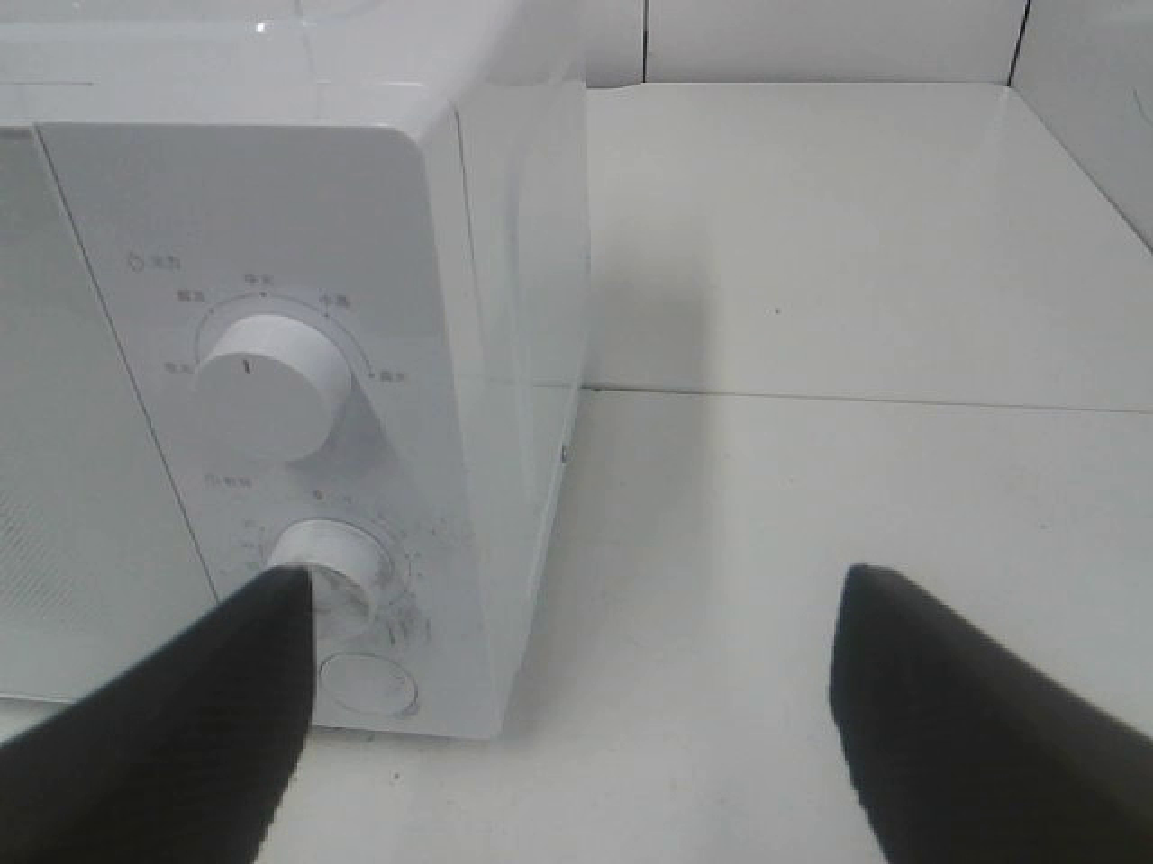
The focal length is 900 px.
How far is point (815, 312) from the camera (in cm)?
61.4
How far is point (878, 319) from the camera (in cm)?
60.3
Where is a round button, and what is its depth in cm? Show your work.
Pixel: (274, 382)
Edges: (208, 355), (337, 419)
Apparent size = sqrt((337 - 208)^2 + (419 - 355)^2) = 144 px
Physical size: about 3.5 cm
Depth = focal length * physical size / apparent size = 900 * 3.5 / 144 = 21.9 cm
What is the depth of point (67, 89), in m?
0.235
